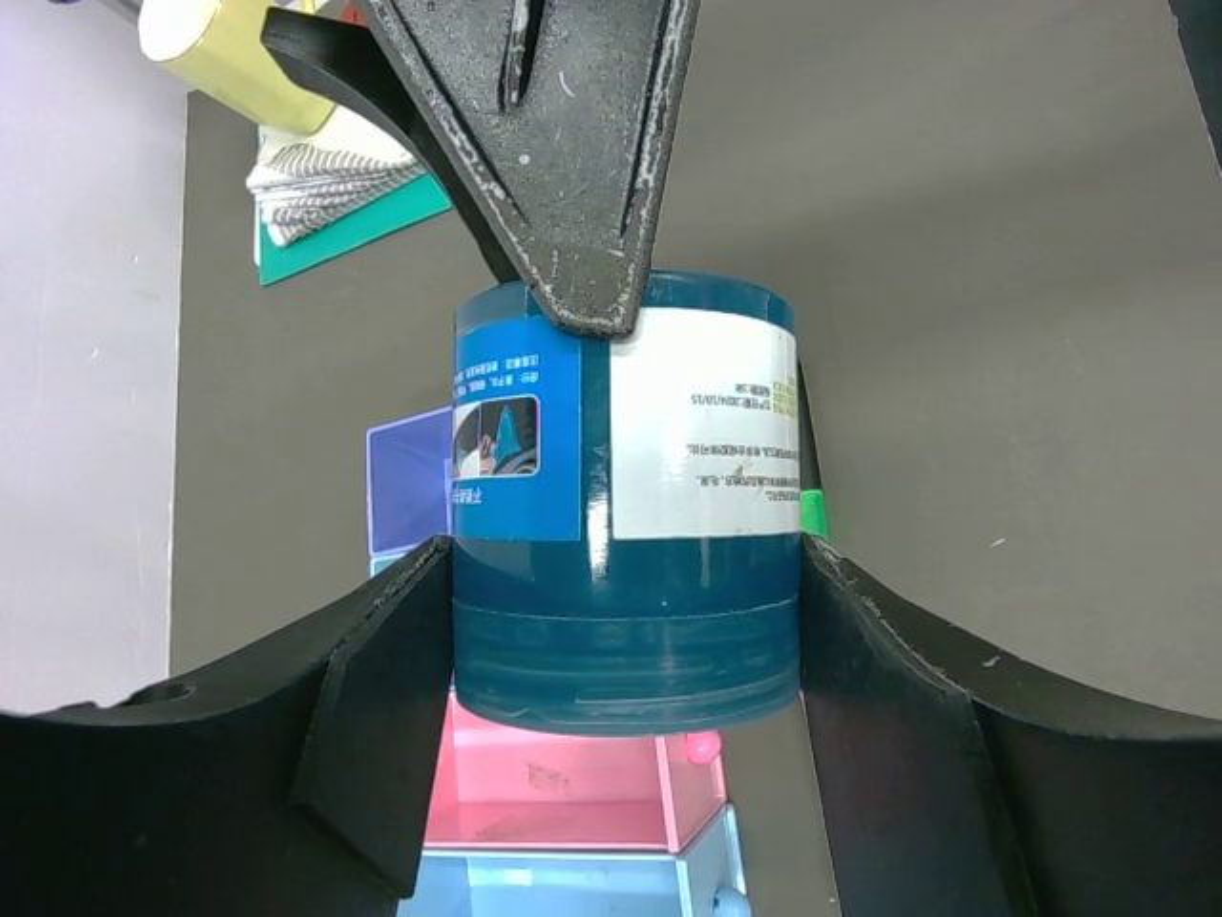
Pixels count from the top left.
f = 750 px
The physical width of the blue jar comes out to 2.3 inches.
